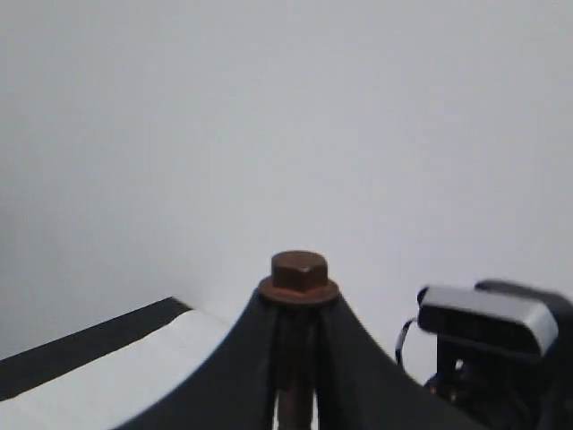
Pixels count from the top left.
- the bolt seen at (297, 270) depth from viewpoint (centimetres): 10.3
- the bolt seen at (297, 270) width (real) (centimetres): 1.3
